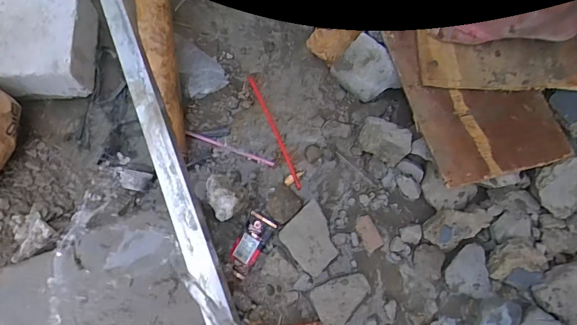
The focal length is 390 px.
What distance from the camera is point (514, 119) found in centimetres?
68.4

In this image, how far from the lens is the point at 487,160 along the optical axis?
64.7 centimetres

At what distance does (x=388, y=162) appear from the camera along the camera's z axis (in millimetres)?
718

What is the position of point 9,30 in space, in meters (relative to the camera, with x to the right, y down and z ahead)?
(-0.519, -0.246, 0.728)

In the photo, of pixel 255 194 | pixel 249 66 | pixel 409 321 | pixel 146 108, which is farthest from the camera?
pixel 249 66

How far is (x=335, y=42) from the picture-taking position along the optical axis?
81.2cm

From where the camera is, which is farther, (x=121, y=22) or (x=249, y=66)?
(x=249, y=66)

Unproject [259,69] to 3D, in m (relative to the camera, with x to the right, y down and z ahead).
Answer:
(-0.060, -0.195, 0.817)

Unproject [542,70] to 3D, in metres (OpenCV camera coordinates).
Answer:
(0.461, -0.167, 0.709)

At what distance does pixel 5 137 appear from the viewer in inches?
26.58

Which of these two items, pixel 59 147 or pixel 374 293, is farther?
pixel 59 147

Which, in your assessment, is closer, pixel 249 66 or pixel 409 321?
pixel 409 321

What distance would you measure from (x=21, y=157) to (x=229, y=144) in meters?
0.398

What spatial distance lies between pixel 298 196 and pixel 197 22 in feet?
1.487

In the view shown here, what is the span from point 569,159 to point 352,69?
40.5cm

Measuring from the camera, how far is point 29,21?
28.91 inches

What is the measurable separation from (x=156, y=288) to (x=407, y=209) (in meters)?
0.453

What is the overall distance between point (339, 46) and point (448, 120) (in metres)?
0.274

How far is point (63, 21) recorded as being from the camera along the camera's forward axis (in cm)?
73.6

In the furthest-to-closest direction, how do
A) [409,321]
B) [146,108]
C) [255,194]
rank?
[255,194]
[409,321]
[146,108]

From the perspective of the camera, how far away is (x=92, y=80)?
0.795 meters

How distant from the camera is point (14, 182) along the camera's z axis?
28.59 inches

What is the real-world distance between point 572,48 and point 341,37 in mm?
432
